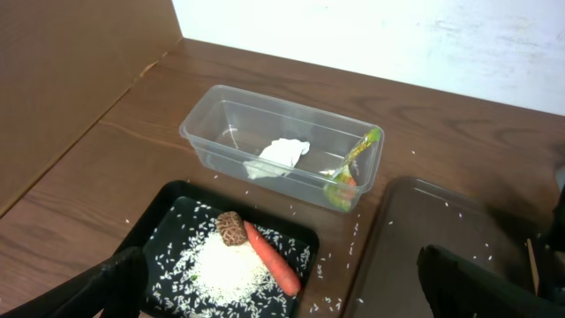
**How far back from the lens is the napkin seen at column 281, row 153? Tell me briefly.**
About 52.8 cm from the camera.

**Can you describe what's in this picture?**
A brown table holds a clear plastic tub with a crumpled white item and a colourful piece inside, a dark tray with white grains, a carrot-like item and a brown patterned lump, and another dark flat surface to the right.

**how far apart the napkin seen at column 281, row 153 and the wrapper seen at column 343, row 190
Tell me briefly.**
Close to 15.5 cm.

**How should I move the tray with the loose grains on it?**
Keep it level and move it slowly so the grains don't spill over the edge.

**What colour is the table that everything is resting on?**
The table is brown.

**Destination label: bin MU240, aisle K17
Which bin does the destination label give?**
The label gives bin MU240.

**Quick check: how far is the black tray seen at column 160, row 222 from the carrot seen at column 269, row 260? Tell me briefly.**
About 19.5 cm.

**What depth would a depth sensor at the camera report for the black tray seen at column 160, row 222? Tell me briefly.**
46.8 cm, roughly.

